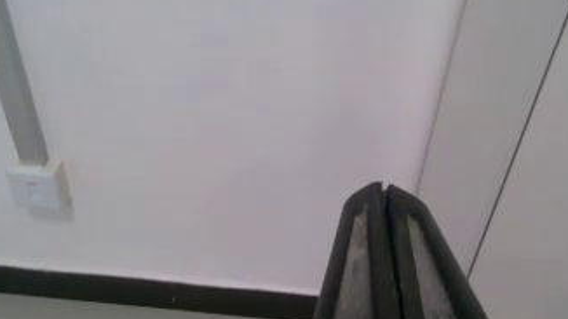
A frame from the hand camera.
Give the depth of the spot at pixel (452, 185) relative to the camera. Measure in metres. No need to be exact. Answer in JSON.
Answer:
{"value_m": 0.60}
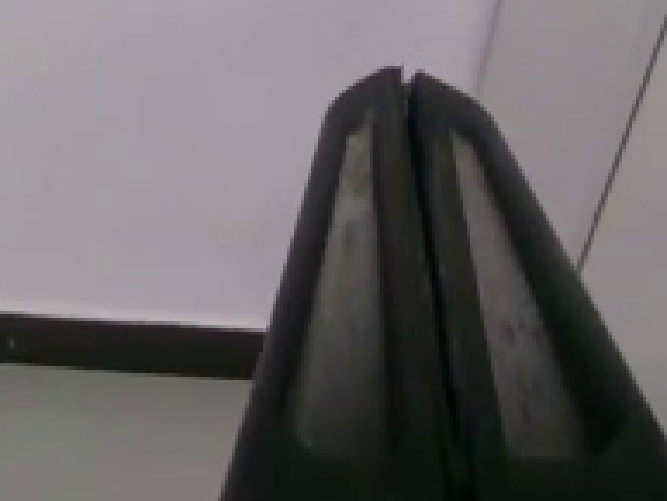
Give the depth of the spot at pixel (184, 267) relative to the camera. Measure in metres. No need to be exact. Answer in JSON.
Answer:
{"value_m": 0.96}
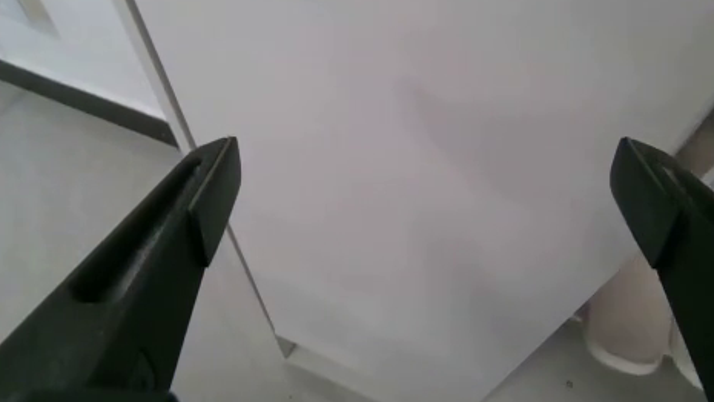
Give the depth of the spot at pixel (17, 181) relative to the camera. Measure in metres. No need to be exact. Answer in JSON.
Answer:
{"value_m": 0.96}
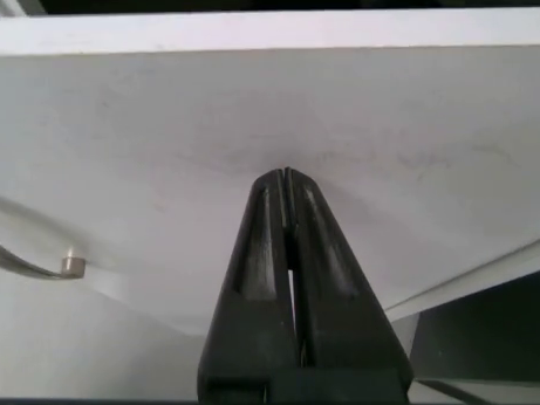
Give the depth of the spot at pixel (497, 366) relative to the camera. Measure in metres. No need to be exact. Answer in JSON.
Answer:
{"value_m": 0.53}
